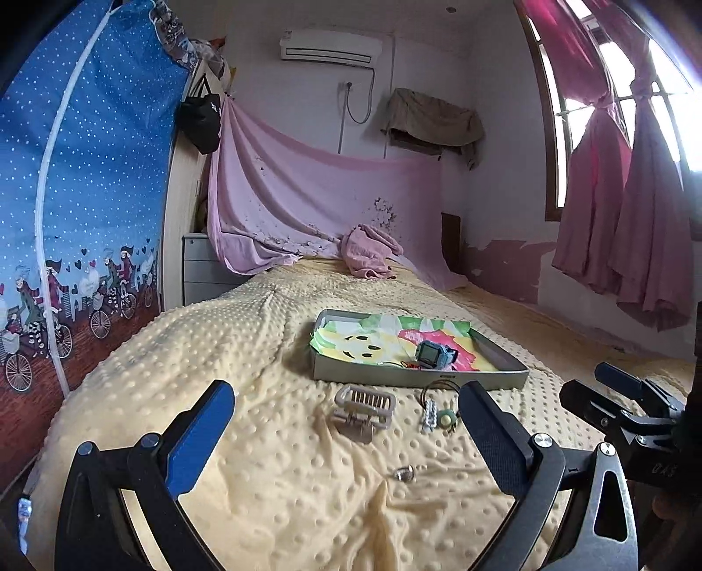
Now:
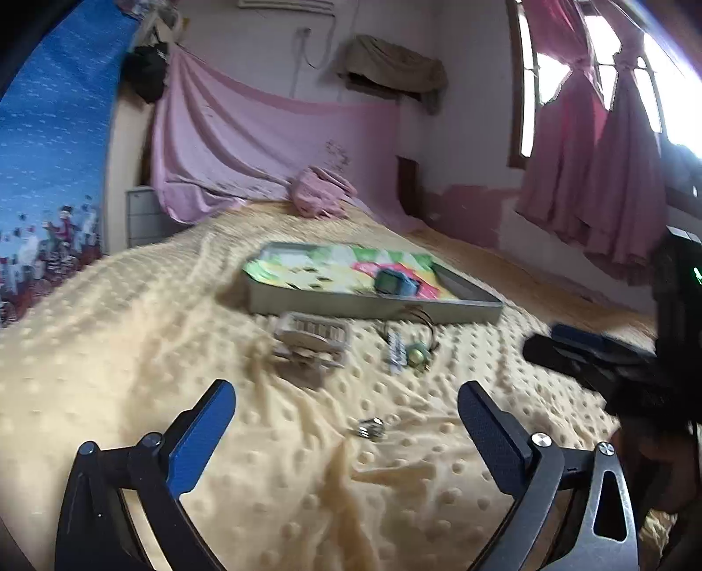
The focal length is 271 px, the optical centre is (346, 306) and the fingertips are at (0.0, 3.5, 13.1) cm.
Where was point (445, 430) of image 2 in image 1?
[460, 477]
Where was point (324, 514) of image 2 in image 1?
[365, 530]
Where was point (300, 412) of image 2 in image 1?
[353, 459]
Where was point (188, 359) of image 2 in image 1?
[267, 415]
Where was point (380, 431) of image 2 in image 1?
[411, 476]
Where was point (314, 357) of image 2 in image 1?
[366, 420]
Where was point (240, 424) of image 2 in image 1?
[310, 466]
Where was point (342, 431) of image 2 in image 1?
[383, 474]
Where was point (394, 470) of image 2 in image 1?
[418, 503]
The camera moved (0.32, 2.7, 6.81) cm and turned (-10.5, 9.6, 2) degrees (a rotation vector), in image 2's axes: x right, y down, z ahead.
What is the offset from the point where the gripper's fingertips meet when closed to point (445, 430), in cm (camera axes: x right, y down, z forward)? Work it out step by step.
In image 1: (460, 477)
Lens distortion: too large to triangulate
Depth by eye ≈ 17.2 cm
Right of the camera ≈ 7.1 cm
Down from the camera ≈ 9.0 cm
Offset = (right, down, depth) − fingertips = (7.1, 9.0, 17.2) − (0.0, 3.5, 13.1) = (7.1, 5.5, 4.1) cm
Is that point where the fingertips would close? no
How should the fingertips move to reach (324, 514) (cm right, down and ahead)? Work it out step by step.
In image 1: (365, 530)
Lens distortion: too large to triangulate
Depth by eye ≈ 11.2 cm
Right of the camera ≈ -1.2 cm
Down from the camera ≈ 11.0 cm
Offset = (right, down, depth) − fingertips = (-1.2, 11.0, 11.2) − (0.0, 3.5, 13.1) = (-1.2, 7.5, -1.9) cm
Is that point where the fingertips would close? no
